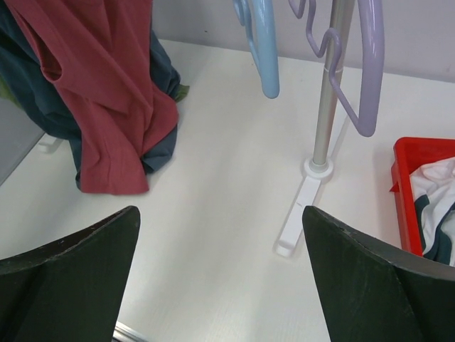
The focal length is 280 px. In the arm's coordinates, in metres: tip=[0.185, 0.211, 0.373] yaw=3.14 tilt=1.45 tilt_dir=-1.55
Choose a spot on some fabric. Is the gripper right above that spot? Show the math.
Fabric: pixel (90, 44)
Going straight down, the gripper lands at: (253, 306)
Error right in the picture: about -0.216 m
Error up in the picture: about 0.326 m
Picture right, in the arm's axes = (cos(yaw), sin(yaw)) = (cos(3.14), sin(3.14)) = (-1.000, 0.002)
Picture up, in the arm's axes = (-sin(yaw), cos(yaw)) = (-0.002, -1.000)
Move = error right * picture right + error up * picture up = -0.216 * (-1.000, 0.002) + 0.326 * (-0.002, -1.000) = (0.215, -0.326) m
Target = tip + move = (0.185, 0.211) + (0.215, -0.326) = (0.400, -0.115) m
Length of the move = sqrt(0.215^2 + (-0.326)^2) = 0.391 m
Lined up (within 0.02 m)? 0.391 >= 0.02, so no
